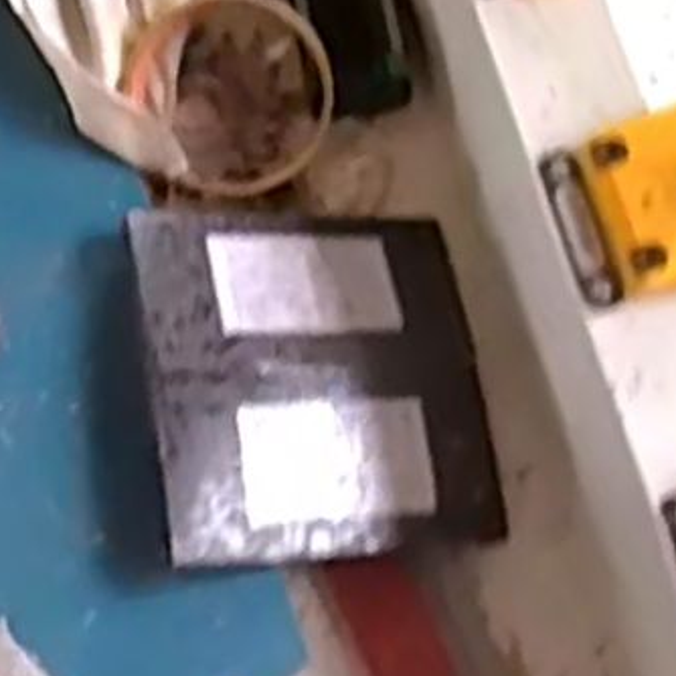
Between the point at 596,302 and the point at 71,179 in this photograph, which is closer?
the point at 596,302

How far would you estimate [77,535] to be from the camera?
55.7cm

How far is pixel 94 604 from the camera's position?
21.70 inches

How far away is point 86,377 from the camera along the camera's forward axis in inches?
22.48

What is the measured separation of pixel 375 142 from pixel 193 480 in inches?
7.23

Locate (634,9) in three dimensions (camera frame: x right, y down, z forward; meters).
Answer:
(0.132, -0.146, 0.672)

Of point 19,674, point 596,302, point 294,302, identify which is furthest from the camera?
point 294,302

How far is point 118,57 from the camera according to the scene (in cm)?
59.5

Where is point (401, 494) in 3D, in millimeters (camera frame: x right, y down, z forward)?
(23, 57, 574)

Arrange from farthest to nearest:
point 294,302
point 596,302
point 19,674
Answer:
1. point 294,302
2. point 596,302
3. point 19,674

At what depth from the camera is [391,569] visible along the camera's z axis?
1.943 feet

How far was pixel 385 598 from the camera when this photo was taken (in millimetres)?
588

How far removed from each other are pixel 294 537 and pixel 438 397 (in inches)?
3.30

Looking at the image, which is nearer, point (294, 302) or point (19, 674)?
point (19, 674)

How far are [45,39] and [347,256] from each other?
0.15 metres

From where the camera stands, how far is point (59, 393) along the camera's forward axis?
0.57 metres

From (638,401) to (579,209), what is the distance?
7.0 cm

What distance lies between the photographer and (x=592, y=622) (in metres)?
0.59

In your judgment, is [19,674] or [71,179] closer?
[19,674]

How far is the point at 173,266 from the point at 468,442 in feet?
0.43

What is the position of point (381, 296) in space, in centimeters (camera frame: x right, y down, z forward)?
(1.7, -1.6, 60.4)

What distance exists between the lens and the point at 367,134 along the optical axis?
0.65 meters

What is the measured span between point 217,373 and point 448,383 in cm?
9.5
